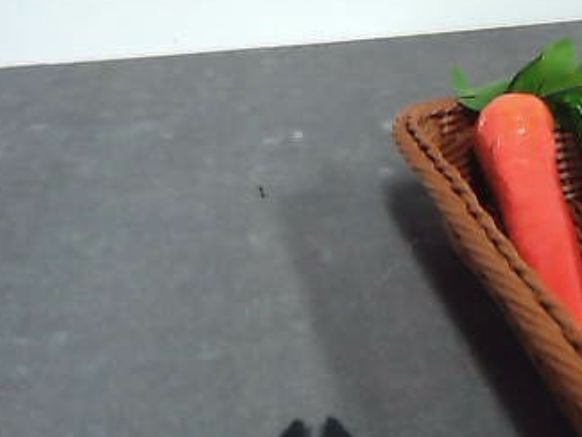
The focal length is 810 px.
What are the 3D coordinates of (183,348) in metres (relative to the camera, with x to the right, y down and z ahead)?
(-0.047, 0.057, 0.354)

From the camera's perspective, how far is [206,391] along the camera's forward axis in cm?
32.9

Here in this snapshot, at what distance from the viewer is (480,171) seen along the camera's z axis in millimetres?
404

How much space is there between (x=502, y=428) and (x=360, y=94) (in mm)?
367

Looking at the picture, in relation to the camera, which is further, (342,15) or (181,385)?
(342,15)

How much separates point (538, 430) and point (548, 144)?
0.471 feet

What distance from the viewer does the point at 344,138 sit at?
1.793 ft

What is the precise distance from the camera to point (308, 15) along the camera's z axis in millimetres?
729

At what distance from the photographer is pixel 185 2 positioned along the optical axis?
0.713m

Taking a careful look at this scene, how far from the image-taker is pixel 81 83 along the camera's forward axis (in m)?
0.682

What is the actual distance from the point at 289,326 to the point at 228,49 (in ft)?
1.397

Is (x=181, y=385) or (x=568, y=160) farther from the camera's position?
(x=568, y=160)

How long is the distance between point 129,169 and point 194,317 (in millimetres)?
180

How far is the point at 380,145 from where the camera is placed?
21.02 inches

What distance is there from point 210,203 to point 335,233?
83 millimetres

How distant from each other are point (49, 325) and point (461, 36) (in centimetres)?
49.3

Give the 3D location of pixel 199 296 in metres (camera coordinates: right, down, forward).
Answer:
(-0.044, 0.037, 0.390)

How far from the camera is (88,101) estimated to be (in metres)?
0.641

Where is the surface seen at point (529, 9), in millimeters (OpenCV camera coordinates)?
(218, -191, 748)

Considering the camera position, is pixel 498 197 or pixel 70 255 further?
pixel 70 255

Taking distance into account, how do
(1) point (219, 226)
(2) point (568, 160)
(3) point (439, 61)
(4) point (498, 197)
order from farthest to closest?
(3) point (439, 61), (1) point (219, 226), (2) point (568, 160), (4) point (498, 197)

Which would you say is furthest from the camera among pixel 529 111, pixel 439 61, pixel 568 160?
pixel 439 61

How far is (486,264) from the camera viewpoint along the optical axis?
28.7cm
